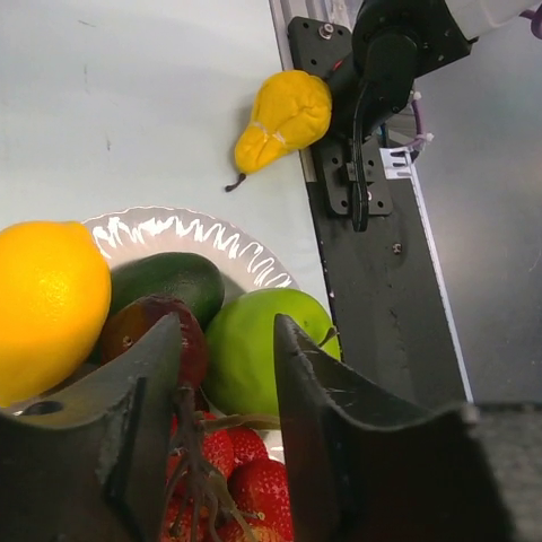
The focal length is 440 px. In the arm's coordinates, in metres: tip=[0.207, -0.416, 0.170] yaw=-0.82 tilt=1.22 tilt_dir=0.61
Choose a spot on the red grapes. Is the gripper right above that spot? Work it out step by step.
Red grapes: at (238, 474)
Spot straight below the gripper: (144, 369)
Gap right in the image ≈ 0.030 m
Gap up in the image ≈ -0.056 m
Image right, in the arm's axes = (cos(yaw), sin(yaw)) = (cos(-0.82), sin(-0.82)) = (0.682, -0.731)
Image up, in the arm's axes = (-sin(yaw), cos(yaw)) = (0.731, 0.682)
Move = gap right · image right + gap up · image up = 0.030 · (0.682, -0.731) + (-0.056) · (0.731, 0.682) = (-0.020, -0.060) m
Target = tip + move = (0.207, -0.416) + (-0.020, -0.060) = (0.187, -0.476) m
Length of the move = √((-0.020)² + (-0.060)²) = 0.063 m
Lined up (within 0.02 m)? 0.063 ≥ 0.02, so no
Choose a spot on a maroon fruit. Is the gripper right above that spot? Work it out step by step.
Maroon fruit: at (192, 343)
Spot straight below the gripper: (144, 369)
Gap right in the image ≈ 0.004 m
Gap up in the image ≈ 0.002 m
Image right, in the arm's axes = (cos(yaw), sin(yaw)) = (cos(-0.82), sin(-0.82)) = (0.682, -0.731)
Image up, in the arm's axes = (-sin(yaw), cos(yaw)) = (0.731, 0.682)
Move = gap right · image right + gap up · image up = 0.004 · (0.682, -0.731) + 0.002 · (0.731, 0.682) = (0.004, -0.002) m
Target = tip + move = (0.207, -0.416) + (0.004, -0.002) = (0.211, -0.418) m
Length of the move = √(0.004² + (-0.002)²) = 0.004 m
Lined up (within 0.02 m)? 0.004 < 0.02, so yes
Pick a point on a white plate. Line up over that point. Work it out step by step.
White plate: at (171, 226)
Spot straight below the gripper: (144, 369)
Gap right in the image ≈ 0.005 m
Gap up in the image ≈ 0.087 m
Image right, in the arm's axes = (cos(yaw), sin(yaw)) = (cos(-0.82), sin(-0.82)) = (0.682, -0.731)
Image up, in the arm's axes = (-sin(yaw), cos(yaw)) = (0.731, 0.682)
Move = gap right · image right + gap up · image up = 0.005 · (0.682, -0.731) + 0.087 · (0.731, 0.682) = (0.067, 0.056) m
Target = tip + move = (0.207, -0.416) + (0.067, 0.056) = (0.274, -0.360) m
Length of the move = √(0.067² + 0.056²) = 0.087 m
Lined up before moving (within 0.02 m)? 0.087 ≥ 0.02, so no
